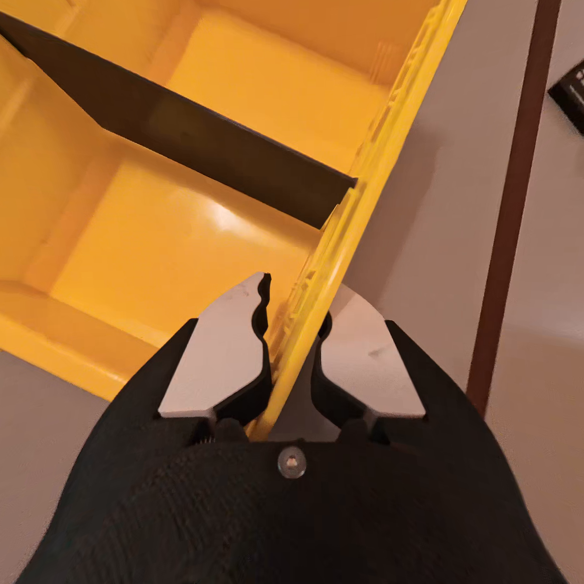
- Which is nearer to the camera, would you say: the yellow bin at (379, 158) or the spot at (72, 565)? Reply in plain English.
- For the yellow bin at (379, 158) versus the spot at (72, 565), closer to the camera is the spot at (72, 565).
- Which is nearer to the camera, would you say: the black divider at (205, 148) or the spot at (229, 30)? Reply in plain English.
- For the black divider at (205, 148) versus the spot at (229, 30), closer to the camera is the black divider at (205, 148).
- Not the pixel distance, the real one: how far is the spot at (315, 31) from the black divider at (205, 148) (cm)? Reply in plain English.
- The real-world distance between the spot at (315, 31) and the black divider at (205, 148) is approximately 13.4 cm.
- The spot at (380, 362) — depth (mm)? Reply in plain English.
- The range from the camera to the spot at (380, 362) is 77 mm.
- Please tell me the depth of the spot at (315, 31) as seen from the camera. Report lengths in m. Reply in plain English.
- In camera coordinates, the spot at (315, 31) has a depth of 0.184 m.
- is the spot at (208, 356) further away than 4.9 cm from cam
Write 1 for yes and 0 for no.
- 1
